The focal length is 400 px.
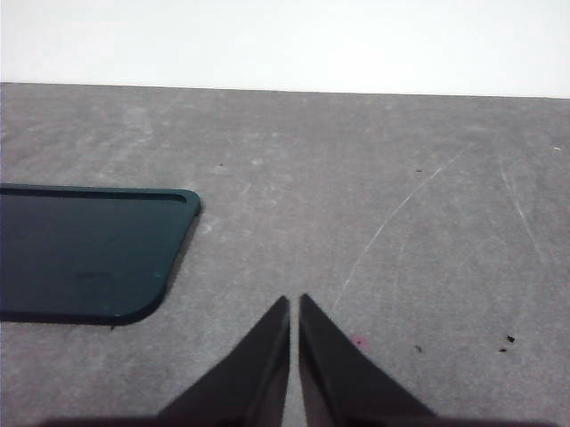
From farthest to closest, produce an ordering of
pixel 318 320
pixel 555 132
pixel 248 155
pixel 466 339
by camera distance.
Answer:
pixel 555 132
pixel 248 155
pixel 466 339
pixel 318 320

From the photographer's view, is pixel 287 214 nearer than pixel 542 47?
Yes

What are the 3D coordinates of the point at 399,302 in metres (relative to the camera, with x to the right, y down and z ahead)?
(0.075, 0.063, 0.282)

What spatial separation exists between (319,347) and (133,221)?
30.2 centimetres

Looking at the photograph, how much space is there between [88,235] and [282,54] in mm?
442

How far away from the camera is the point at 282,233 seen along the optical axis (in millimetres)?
347

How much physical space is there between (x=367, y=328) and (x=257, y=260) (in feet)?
0.332

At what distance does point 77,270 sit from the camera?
0.976 feet

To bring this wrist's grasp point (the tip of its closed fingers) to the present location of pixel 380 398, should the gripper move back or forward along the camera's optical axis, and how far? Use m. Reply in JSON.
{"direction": "back", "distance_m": 0.053}

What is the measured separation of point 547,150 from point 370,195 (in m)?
0.267

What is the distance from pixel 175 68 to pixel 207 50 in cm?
6.4

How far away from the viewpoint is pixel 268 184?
417mm

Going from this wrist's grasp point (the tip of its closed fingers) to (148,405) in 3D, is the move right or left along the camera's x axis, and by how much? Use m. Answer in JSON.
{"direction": "left", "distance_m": 0.078}

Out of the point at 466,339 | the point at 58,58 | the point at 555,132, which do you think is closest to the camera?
the point at 466,339

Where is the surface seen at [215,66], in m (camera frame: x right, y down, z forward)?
(-0.125, -0.240, 0.660)

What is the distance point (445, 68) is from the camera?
0.650m

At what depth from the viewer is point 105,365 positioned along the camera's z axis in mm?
236

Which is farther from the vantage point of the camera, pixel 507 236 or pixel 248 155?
pixel 248 155

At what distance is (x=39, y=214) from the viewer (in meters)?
0.359

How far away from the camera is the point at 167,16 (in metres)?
0.622

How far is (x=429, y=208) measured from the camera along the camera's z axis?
1.263 feet

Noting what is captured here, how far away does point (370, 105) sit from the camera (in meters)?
0.634

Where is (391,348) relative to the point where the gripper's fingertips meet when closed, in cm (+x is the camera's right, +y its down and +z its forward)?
(6.0, 5.5, 12.6)

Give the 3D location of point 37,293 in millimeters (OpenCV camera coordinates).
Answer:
(-175, 56, 278)

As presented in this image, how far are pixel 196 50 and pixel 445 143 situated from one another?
0.412 meters

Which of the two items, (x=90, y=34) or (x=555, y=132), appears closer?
(x=555, y=132)

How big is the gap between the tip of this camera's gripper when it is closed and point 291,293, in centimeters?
16.6
